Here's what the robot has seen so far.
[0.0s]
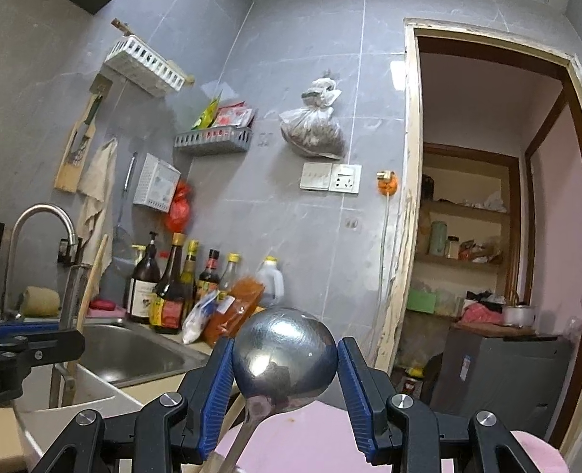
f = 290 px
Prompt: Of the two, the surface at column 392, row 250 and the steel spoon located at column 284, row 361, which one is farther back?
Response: The surface at column 392, row 250

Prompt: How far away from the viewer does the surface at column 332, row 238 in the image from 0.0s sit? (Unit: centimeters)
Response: 78.5 cm

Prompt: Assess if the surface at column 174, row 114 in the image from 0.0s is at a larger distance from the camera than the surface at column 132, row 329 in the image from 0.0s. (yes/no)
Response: Yes

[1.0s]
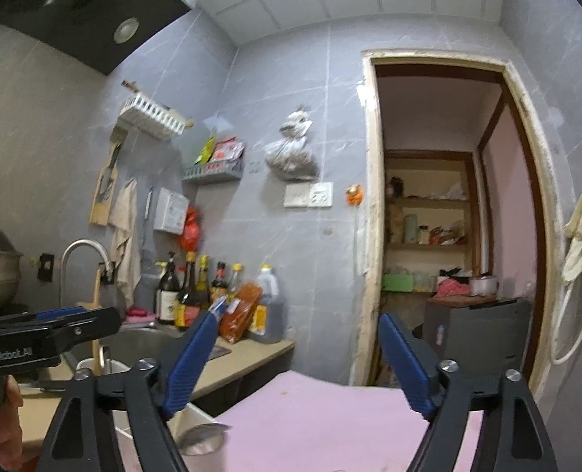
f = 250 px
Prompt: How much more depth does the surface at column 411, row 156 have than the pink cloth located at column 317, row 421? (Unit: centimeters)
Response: 160.3 cm

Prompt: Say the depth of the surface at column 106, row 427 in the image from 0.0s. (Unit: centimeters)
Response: 5.9 cm

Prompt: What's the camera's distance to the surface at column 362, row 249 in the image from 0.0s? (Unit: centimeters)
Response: 75.1 cm

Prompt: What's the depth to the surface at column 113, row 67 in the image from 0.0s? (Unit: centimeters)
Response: 63.7 cm

